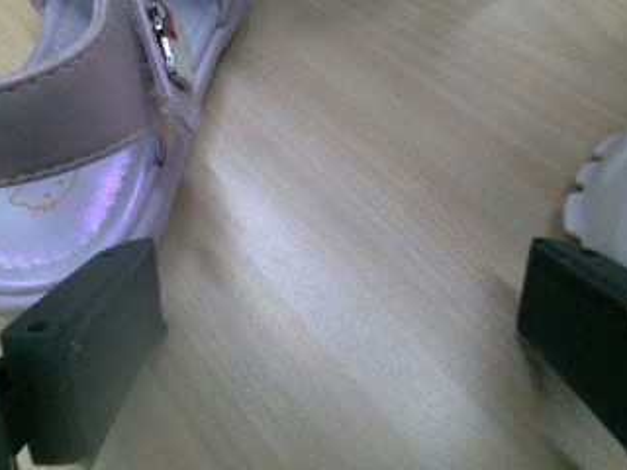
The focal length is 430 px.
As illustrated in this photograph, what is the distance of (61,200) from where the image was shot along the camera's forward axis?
9.8 centimetres

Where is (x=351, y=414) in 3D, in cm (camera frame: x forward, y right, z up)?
(8.9, 0.8, -3.8)

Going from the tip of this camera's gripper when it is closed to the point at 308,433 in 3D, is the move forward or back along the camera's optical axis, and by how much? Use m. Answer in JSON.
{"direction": "back", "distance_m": 0.026}

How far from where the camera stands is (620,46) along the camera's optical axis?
0.148 m

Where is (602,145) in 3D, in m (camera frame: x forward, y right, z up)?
(0.122, 0.081, 0.025)

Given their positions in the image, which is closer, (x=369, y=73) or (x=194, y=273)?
(x=194, y=273)

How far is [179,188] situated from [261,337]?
1.91 inches

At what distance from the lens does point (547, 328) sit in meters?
0.081

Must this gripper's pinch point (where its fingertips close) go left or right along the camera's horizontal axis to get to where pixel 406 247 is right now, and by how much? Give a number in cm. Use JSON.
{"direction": "right", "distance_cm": 1.8}

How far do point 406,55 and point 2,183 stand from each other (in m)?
0.124

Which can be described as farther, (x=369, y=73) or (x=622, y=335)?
(x=369, y=73)

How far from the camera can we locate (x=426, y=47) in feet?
0.479

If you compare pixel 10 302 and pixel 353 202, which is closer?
pixel 10 302

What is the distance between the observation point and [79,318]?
0.060m

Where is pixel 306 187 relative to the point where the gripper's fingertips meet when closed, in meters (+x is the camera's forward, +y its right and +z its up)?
(0.005, -0.007, 0.020)

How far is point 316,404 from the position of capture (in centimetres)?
9.0

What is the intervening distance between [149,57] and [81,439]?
0.065 meters

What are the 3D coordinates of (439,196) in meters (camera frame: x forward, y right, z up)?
(0.117, 0.034, 0.010)

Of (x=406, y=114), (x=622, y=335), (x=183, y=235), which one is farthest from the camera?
(x=406, y=114)

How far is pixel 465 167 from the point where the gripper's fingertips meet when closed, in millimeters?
46

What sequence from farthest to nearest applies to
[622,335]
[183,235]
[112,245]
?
[183,235], [112,245], [622,335]

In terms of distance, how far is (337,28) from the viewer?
15.0cm

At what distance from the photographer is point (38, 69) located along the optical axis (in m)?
0.061

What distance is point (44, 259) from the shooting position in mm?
93

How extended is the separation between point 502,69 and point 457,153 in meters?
0.041

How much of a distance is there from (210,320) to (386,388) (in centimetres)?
4.2

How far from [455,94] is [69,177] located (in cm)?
11.3
